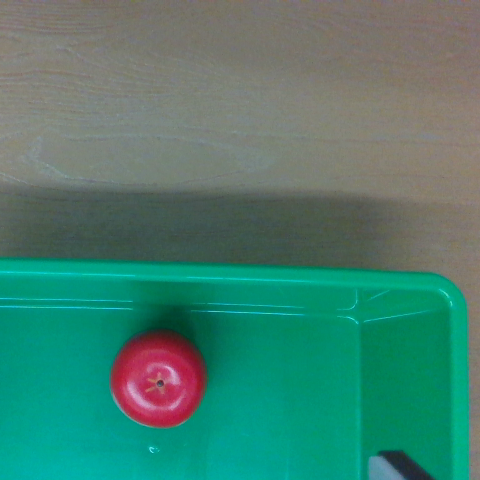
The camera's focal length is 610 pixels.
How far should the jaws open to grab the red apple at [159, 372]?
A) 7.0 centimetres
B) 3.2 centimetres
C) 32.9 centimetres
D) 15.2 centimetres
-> A
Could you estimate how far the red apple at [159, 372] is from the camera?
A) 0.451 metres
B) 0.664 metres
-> A
